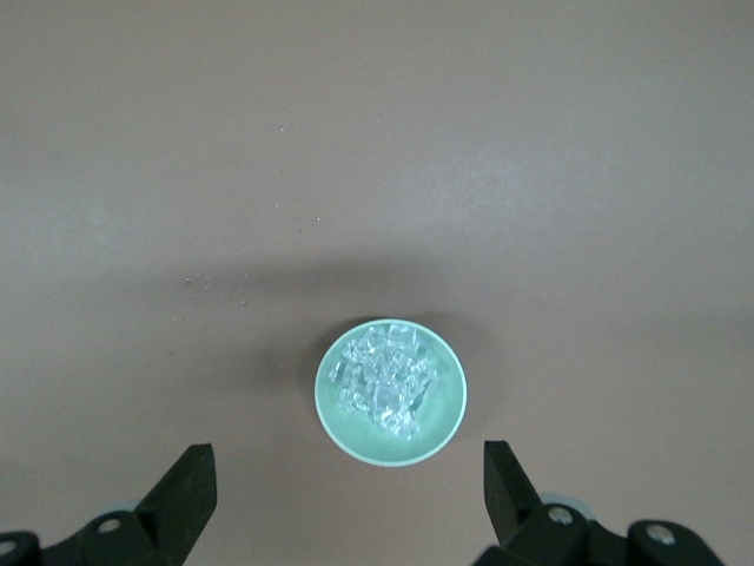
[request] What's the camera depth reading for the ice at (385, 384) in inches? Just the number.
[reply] 16.9
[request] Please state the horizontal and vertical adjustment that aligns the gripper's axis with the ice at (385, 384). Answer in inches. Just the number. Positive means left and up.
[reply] (-0.8, -2.5)
